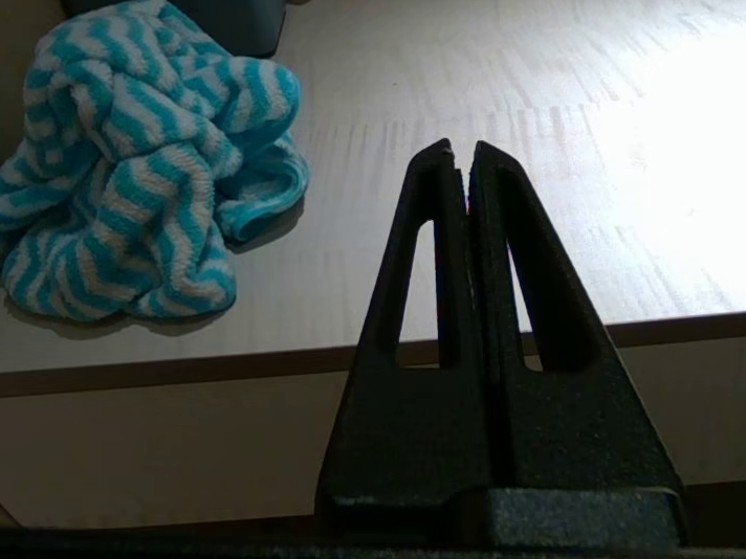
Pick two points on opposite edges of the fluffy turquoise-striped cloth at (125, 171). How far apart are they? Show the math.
Real span ≈ 13.0 cm
Edges: (25, 115), (246, 240)
Span in the image = √((246 - 25)² + (240 - 115)²) = 254 px
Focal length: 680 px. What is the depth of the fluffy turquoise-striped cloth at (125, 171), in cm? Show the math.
Depth = focal length × real span / span in the image = 680 × 13.0 / 254 = 34.8 cm
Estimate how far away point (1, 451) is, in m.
0.377
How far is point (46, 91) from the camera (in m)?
0.323
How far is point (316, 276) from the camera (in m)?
0.369
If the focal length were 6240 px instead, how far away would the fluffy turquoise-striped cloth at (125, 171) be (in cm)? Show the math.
Depth = focal length × real span / span in the image = 6240 × 13.0 / 254 = 319.4 cm
